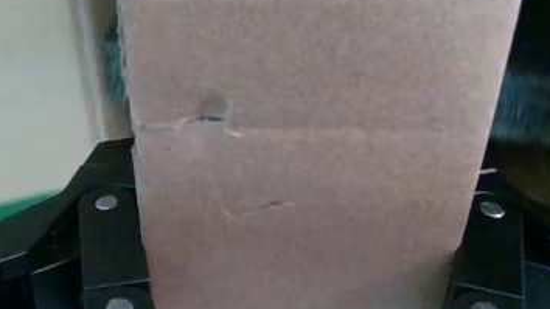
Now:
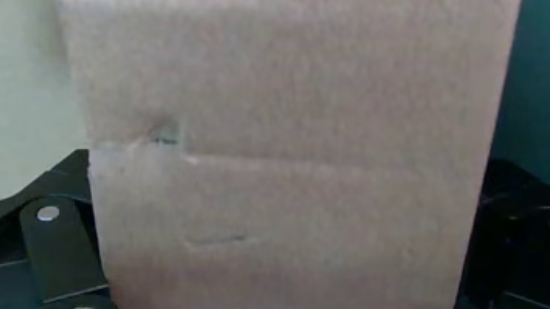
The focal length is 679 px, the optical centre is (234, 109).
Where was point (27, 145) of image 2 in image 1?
out of view
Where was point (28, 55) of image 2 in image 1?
out of view
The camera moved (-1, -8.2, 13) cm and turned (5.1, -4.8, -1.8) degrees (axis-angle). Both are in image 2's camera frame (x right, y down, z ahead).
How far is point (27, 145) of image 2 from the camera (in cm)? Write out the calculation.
In image 1: out of view, so can't triangulate
Depth ≈ 23.1 cm
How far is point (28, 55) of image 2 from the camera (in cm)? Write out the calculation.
In image 1: out of view, so can't triangulate
Depth ≈ 21.8 cm
